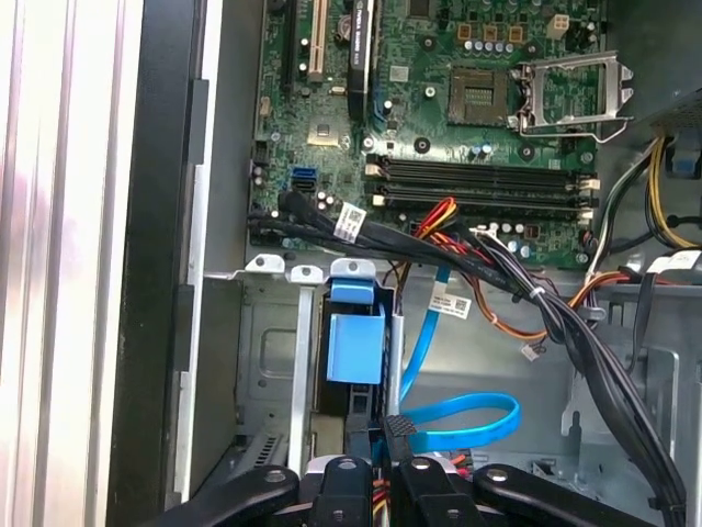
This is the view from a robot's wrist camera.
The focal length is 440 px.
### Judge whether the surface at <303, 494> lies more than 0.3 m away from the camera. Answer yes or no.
no

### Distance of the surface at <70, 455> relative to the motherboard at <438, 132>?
0.370 m

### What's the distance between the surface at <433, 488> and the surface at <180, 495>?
0.106 m

